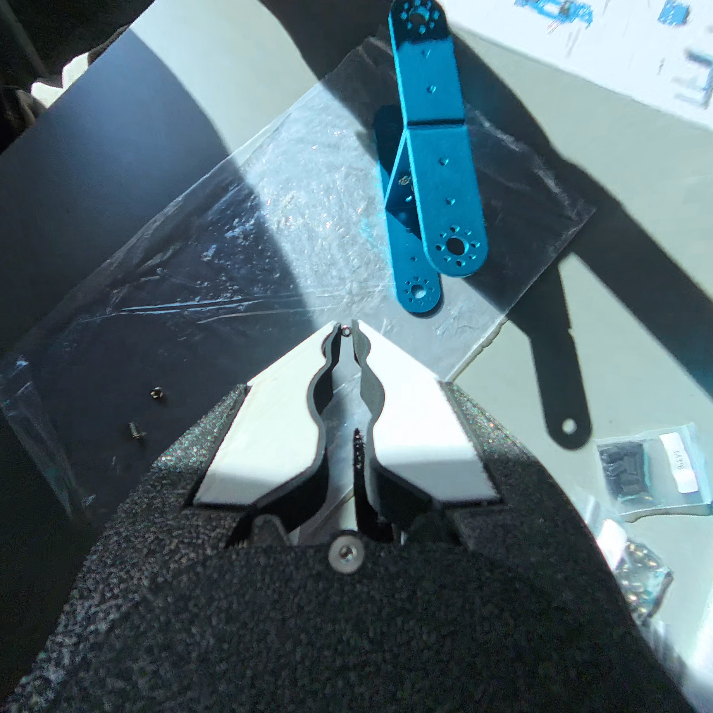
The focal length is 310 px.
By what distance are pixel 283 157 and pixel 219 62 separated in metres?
0.074

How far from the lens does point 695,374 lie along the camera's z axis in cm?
18.2

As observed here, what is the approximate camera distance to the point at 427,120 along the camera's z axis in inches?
5.05

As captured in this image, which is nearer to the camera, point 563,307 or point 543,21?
point 563,307

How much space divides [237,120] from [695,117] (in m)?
0.292

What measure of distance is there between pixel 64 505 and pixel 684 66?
45.0 cm

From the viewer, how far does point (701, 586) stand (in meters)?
0.165

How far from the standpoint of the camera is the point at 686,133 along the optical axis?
20.5 centimetres

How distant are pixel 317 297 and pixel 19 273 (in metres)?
0.157

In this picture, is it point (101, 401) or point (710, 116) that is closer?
point (101, 401)

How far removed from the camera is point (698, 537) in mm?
169

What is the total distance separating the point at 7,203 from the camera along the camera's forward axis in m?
0.165

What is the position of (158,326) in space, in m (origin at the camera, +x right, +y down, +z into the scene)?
(-0.105, -0.016, 0.163)

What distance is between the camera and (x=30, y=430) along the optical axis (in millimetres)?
151

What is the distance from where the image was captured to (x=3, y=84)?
287mm

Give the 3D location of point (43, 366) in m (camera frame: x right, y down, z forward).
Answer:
(-0.160, 0.005, 0.156)

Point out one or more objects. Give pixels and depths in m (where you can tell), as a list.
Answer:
- tiny dark ring-shaped fastener [346, 331]
- blue bracket [433, 152]: 0.126 m
